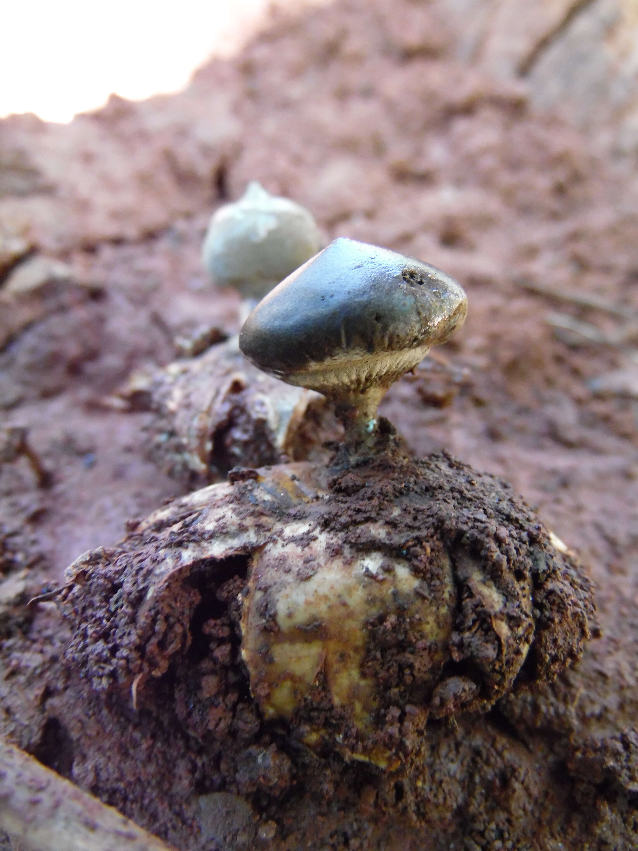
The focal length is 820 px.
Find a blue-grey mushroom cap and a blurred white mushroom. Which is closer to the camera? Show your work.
Blue-grey mushroom cap: pixel (353, 318), depth ≈ 5.6 cm
Blurred white mushroom: pixel (259, 242), depth ≈ 9.0 cm
Depths: 5.6 < 9.0
Closer to the camera: blue-grey mushroom cap
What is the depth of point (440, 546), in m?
0.058
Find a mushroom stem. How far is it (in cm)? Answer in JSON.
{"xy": [360, 420], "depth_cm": 6.7}
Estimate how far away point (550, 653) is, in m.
0.058
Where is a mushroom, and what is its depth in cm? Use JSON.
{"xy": [337, 554], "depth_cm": 5.8}
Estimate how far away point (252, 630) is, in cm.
5.7
